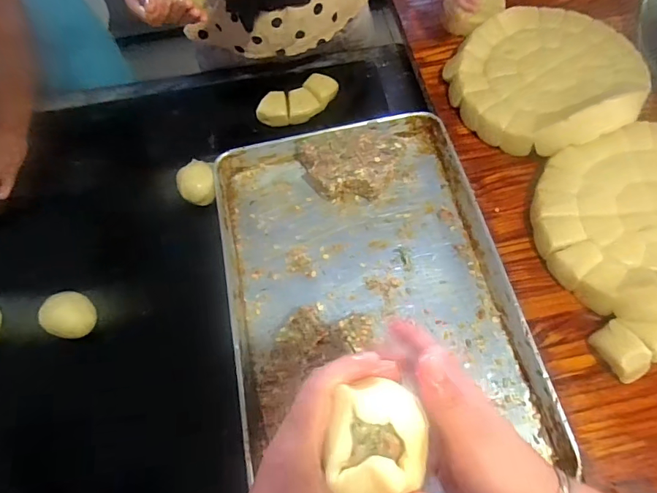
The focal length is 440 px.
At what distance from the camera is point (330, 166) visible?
0.726m

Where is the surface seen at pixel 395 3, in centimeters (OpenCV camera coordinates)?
(14.3, -52.1, 93.7)

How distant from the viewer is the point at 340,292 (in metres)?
0.687

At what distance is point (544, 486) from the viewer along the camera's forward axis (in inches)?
10.28

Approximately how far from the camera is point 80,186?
0.819 meters

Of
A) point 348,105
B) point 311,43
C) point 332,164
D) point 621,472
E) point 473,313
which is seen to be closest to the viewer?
point 621,472

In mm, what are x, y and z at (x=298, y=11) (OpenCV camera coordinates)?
(-52, -406, 758)

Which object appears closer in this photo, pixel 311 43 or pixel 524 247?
pixel 524 247

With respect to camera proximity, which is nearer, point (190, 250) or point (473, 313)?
point (473, 313)

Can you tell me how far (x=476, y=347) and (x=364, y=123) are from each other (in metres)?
0.418

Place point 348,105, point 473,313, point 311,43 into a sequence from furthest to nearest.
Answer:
1. point 348,105
2. point 311,43
3. point 473,313

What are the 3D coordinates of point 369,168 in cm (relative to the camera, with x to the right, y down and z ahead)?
(6.8, -12.9, 72.3)

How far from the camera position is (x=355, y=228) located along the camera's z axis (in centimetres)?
73.3

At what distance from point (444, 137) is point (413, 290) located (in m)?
0.276

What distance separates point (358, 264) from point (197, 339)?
0.370m

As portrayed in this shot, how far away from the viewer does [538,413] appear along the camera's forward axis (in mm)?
582

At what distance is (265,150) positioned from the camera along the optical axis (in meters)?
0.777

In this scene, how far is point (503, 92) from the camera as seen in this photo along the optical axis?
748mm

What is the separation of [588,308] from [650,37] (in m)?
0.615

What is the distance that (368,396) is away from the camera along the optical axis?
0.264m

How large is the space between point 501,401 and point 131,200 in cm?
73.5

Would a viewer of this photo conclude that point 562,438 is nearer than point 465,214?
Yes

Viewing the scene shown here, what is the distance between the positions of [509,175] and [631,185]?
171 mm
